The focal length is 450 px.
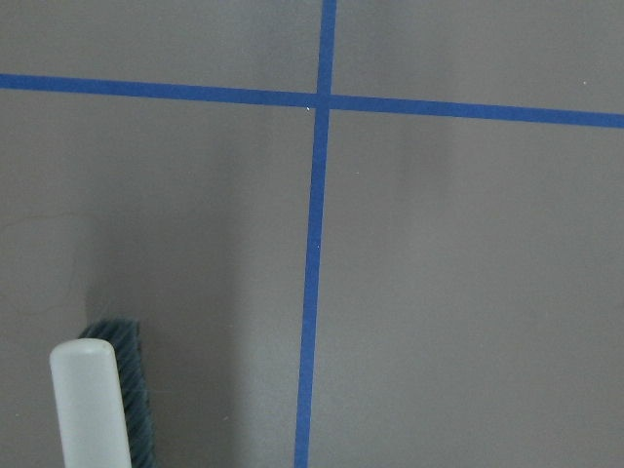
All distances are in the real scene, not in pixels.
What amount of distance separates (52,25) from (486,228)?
1.098 feet

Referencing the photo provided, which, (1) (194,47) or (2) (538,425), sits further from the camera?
(2) (538,425)

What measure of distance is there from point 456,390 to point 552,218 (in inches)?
5.61

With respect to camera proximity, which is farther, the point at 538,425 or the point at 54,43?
the point at 538,425

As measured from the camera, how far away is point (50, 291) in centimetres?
31.8

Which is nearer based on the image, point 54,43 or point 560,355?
point 54,43

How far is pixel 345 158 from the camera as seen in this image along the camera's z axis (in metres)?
0.319

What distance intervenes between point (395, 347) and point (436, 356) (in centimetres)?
3.1

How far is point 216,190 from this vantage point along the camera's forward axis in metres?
0.318

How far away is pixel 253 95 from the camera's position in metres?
0.315

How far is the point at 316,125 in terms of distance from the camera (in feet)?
1.040

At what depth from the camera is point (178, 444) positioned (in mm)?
326

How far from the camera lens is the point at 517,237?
0.325 m

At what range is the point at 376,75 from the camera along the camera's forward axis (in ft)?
1.038

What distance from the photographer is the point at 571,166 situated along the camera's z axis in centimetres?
32.4

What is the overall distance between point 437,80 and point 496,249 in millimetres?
128

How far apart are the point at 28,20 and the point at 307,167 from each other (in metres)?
0.216

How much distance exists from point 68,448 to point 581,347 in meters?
0.352

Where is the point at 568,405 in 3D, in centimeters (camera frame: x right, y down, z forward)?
(18.9, 12.8, 33.3)

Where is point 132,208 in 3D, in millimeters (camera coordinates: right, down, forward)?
(-127, -17, 317)

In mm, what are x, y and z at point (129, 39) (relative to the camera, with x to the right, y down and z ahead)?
(-127, -133, 311)
